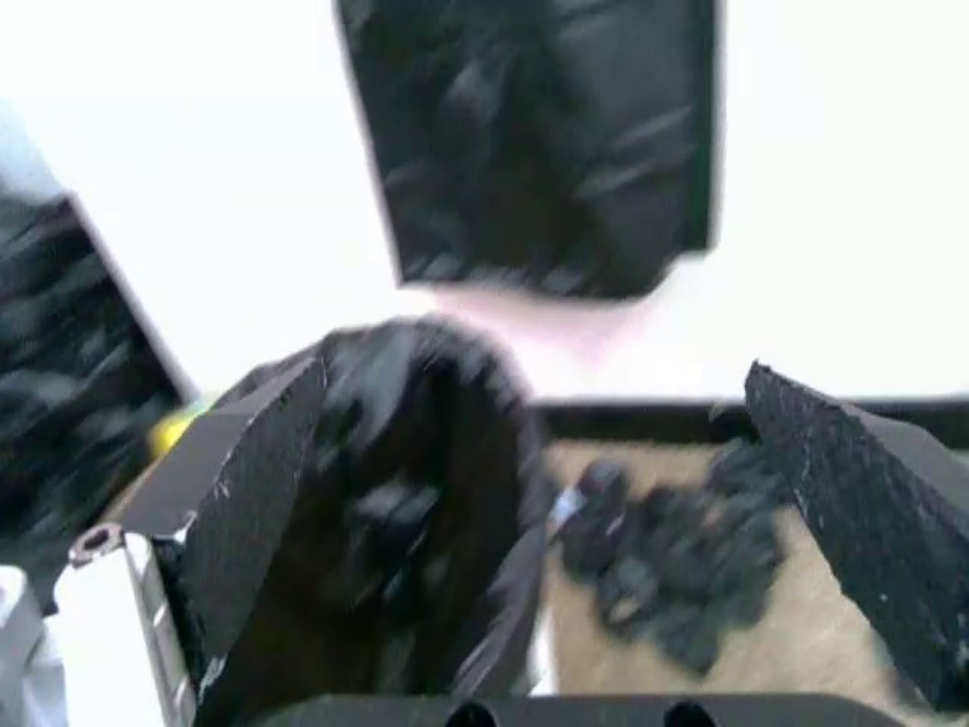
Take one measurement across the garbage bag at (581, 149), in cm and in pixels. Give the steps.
Physical size ≈ 29.7 cm
Edges: (373, 149), (710, 149)
Size in the image = 710 - 373 = 337 px
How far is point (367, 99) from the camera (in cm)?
44.8
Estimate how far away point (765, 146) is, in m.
0.399
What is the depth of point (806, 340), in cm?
46.9
